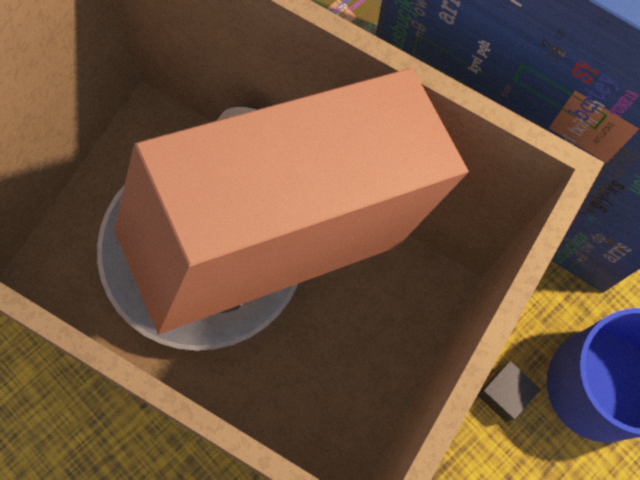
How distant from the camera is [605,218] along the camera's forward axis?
541 mm

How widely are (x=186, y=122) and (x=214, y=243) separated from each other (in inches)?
12.00

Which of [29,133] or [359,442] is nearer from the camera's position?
[29,133]

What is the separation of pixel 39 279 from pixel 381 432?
25.1 centimetres

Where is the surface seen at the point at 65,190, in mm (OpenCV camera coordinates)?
(-177, -34, 644)

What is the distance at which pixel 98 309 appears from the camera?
0.62 m

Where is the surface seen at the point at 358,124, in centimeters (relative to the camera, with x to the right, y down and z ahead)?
(1.7, -5.2, 41.6)

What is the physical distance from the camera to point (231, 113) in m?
0.56

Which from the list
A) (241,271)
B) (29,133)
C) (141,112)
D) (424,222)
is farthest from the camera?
(141,112)

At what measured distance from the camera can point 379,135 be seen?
0.42 metres

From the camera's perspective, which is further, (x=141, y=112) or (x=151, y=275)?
(x=141, y=112)

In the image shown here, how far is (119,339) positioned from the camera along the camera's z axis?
2.025 feet

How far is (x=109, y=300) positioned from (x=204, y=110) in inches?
5.79

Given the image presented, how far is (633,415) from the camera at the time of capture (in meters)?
0.61

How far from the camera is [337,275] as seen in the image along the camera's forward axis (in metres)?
0.63

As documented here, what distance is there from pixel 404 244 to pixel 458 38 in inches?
7.99

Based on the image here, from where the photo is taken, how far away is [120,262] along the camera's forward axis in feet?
2.02
